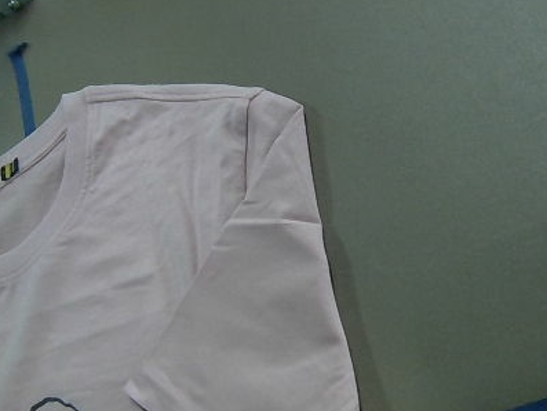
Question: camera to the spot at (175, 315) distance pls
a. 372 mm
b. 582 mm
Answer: a. 372 mm

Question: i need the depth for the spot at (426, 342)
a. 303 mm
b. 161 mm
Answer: a. 303 mm

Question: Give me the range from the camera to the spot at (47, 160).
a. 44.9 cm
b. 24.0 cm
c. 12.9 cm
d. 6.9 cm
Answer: a. 44.9 cm

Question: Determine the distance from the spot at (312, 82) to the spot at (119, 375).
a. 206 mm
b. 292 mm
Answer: a. 206 mm

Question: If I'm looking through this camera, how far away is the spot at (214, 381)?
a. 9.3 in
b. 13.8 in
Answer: b. 13.8 in

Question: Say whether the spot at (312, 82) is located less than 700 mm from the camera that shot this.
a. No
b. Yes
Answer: b. Yes

